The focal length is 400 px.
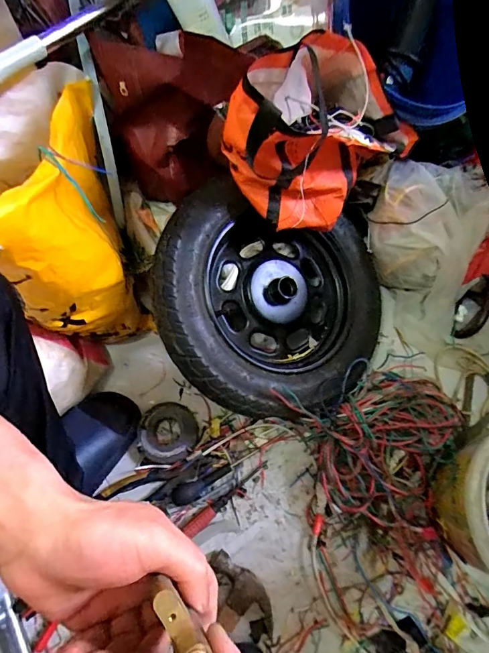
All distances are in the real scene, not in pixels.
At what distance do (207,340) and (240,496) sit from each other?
0.28 metres

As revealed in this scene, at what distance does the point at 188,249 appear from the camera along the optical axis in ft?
1.83

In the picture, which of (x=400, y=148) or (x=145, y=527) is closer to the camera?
(x=145, y=527)

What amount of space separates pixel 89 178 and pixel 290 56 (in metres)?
0.29

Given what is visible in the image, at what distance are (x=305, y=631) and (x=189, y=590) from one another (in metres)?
0.46

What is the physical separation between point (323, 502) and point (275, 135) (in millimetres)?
530

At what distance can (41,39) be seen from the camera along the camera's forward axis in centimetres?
44.7

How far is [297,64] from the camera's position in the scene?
530mm

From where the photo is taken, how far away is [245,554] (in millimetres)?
614

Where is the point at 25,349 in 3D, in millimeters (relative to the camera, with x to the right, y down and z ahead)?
(-190, 20, 344)

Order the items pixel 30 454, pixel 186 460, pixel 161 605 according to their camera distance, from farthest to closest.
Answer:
pixel 186 460 > pixel 30 454 > pixel 161 605

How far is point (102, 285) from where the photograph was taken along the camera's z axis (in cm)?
56.8

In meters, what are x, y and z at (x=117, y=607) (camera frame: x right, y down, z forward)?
(-0.081, 0.180, 0.255)

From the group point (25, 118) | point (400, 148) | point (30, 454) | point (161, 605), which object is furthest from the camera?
point (400, 148)

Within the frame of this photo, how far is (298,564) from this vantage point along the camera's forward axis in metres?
0.61

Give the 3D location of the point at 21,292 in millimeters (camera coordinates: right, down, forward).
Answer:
(-271, -41, 485)

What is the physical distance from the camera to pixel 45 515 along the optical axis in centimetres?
22.6

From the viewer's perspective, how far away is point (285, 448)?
668 mm

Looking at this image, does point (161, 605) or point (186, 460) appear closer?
point (161, 605)

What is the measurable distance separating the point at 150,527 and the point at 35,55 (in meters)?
0.52

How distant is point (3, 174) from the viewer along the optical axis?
0.51 metres

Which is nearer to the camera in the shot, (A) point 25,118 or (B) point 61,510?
(B) point 61,510
